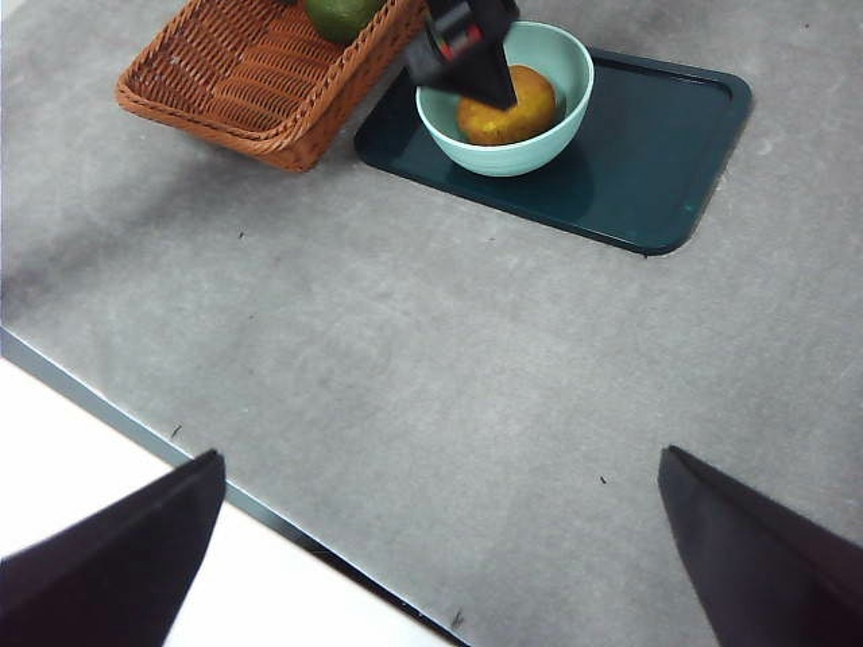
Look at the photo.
how far forward along the approach axis is the mint-teal bowl at pixel (537, 46) relative to the finger tips
A. 373 mm
B. 249 mm
A
Quick one: lateral offset from the jaws to the tray at pixel (630, 185)?
A. right: 129 mm
B. left: 129 mm
A
how much do i slide the jaws over and up or down so they're lined up on the mint-teal bowl at pixel (537, 46)
A. left: 67 mm, then up: 98 mm
B. left: 67 mm, then down: 98 mm
C. right: 67 mm, then up: 98 mm
D. right: 67 mm, then down: 98 mm
C
What forward distance along the gripper's axis separates the fingertips from the tray at pixel (630, 185)?
A. 178 mm
B. 321 mm
B
